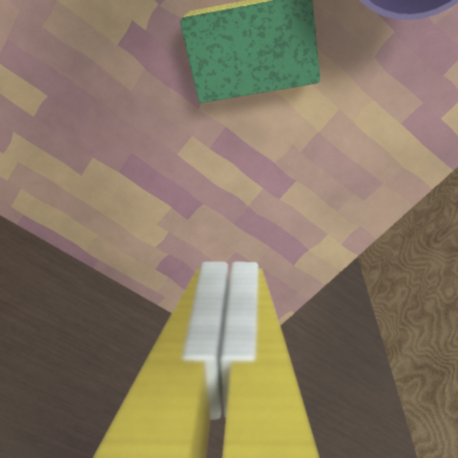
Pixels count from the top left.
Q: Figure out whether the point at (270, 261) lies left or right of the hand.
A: right
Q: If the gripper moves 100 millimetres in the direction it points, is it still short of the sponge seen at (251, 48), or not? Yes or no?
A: yes
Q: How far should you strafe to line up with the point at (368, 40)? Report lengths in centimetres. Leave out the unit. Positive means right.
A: 8.8
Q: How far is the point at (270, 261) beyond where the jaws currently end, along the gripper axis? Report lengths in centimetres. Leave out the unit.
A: 27.6
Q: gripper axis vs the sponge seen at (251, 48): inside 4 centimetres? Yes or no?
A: yes
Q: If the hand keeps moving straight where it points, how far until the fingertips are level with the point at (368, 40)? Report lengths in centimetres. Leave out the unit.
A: 27.4
